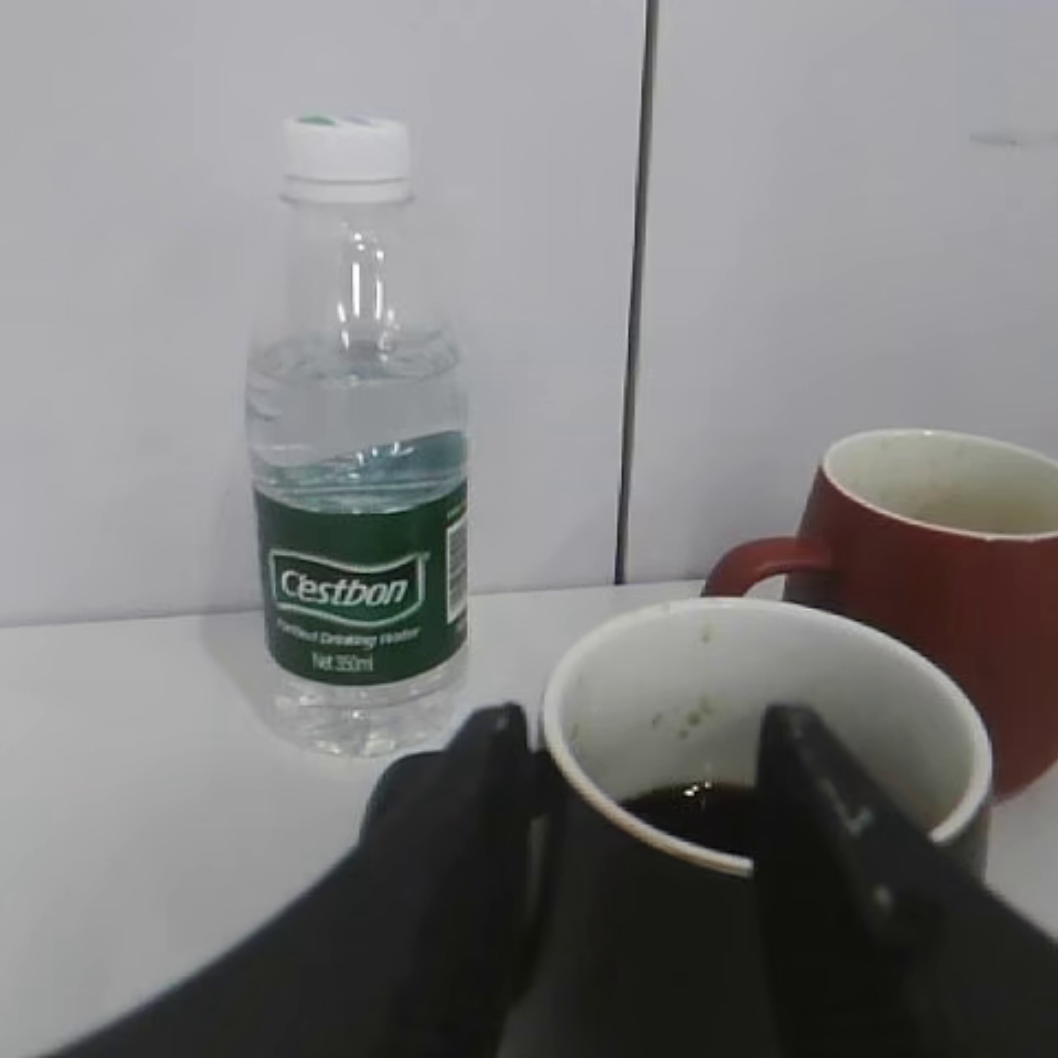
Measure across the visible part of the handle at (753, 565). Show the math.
Physical span ≈ 3.3 cm
Endpoints: (709, 577), (827, 548)
Span in pixels = √((827 − 709)² + (577 − 548)²) = 122 px
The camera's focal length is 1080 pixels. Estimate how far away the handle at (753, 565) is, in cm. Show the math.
Depth = focal length × physical span ÷ span in pixels = 1080 × 3.3 ÷ 122 = 29.2 cm
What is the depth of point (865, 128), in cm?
37.1
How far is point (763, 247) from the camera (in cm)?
38.0
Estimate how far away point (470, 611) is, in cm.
39.4
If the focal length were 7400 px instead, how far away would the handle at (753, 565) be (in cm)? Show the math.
Depth = focal length × physical span ÷ span in pixels = 7400 × 3.3 ÷ 122 = 200.2 cm
